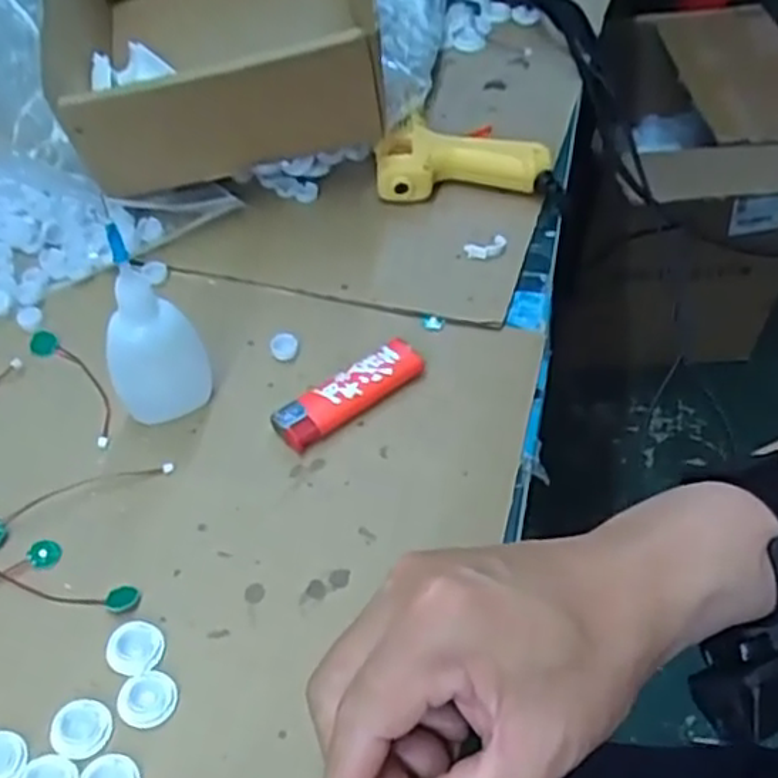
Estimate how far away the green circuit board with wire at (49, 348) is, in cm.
43.3
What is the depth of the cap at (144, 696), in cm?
33.4
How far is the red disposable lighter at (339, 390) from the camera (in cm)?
41.9
